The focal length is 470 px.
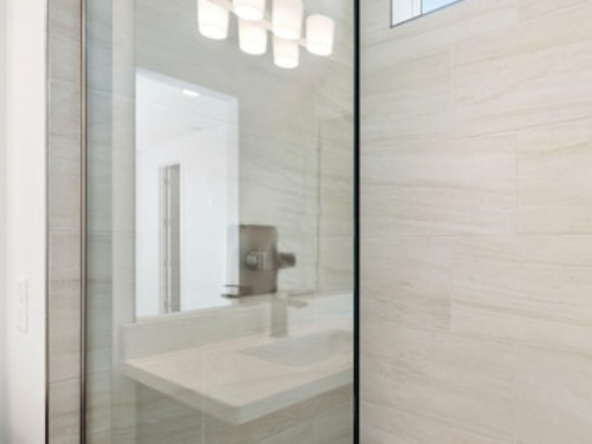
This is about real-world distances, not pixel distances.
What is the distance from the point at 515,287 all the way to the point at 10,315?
47.9 inches

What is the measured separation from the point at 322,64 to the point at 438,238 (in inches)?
30.0

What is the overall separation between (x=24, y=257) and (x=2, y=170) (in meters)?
0.25

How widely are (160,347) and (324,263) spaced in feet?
1.04

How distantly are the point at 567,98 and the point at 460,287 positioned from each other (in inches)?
22.9

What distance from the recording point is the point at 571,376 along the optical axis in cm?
105

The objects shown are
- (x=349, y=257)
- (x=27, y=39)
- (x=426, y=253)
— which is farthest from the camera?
(x=426, y=253)

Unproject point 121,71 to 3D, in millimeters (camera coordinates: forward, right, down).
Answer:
(920, -298, -266)

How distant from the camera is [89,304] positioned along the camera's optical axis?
0.97 meters

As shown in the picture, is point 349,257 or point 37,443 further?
point 37,443

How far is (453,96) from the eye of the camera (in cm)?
135

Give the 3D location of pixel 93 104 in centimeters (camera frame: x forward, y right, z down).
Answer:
(98, -37, -22)

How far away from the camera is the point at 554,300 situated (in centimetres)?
109

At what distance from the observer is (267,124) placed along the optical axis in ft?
2.62

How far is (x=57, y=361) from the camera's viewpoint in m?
0.98

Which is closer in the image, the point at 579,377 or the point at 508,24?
the point at 579,377

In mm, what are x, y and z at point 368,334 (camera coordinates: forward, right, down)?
(1569, 254, 386)

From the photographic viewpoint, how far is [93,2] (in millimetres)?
984

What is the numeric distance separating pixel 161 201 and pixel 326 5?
0.42 meters

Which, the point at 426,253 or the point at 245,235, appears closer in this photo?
the point at 245,235

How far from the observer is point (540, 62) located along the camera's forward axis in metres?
1.15

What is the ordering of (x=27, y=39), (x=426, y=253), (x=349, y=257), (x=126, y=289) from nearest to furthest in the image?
(x=349, y=257)
(x=126, y=289)
(x=27, y=39)
(x=426, y=253)

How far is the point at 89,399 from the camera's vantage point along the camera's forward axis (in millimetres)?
958
